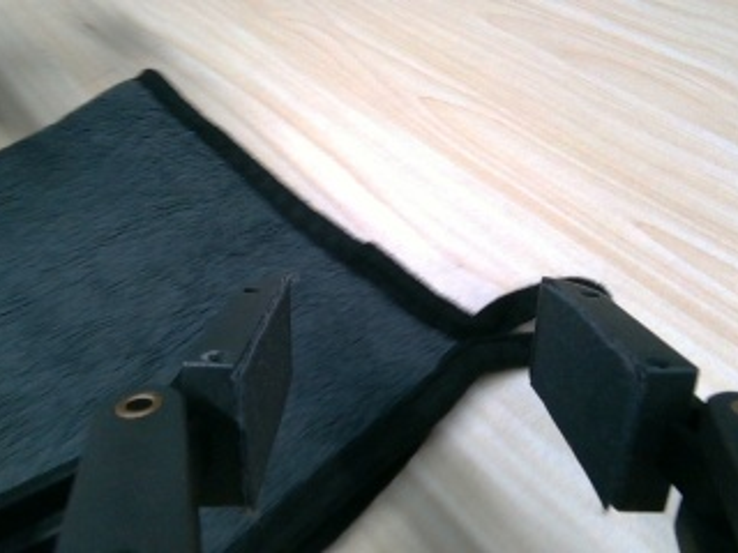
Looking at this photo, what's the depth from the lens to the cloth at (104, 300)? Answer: The camera is 15.9 centimeters from the cloth at (104, 300).
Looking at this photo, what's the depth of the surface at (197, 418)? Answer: The camera is 6.7 centimeters from the surface at (197, 418).
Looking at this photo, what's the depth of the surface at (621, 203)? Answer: The camera is 18.0 centimeters from the surface at (621, 203).
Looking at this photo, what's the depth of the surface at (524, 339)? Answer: The camera is 14.9 centimeters from the surface at (524, 339).
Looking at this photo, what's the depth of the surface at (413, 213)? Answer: The camera is 18.1 centimeters from the surface at (413, 213).
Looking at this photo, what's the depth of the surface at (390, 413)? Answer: The camera is 13.3 centimeters from the surface at (390, 413).
